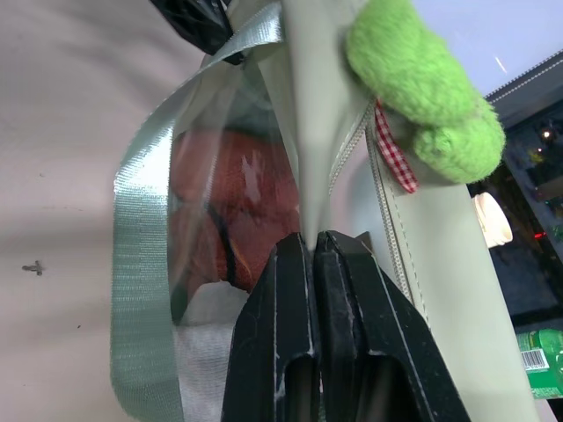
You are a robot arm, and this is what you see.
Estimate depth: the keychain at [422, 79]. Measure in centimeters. 10.7 centimeters
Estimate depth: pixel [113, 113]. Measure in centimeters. 23.8 centimeters
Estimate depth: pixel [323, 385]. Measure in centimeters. 6.3 centimeters
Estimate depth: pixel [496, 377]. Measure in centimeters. 10.6 centimeters
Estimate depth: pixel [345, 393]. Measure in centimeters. 6.2 centimeters
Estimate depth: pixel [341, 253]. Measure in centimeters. 7.8 centimeters
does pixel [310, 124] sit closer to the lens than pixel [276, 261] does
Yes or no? No
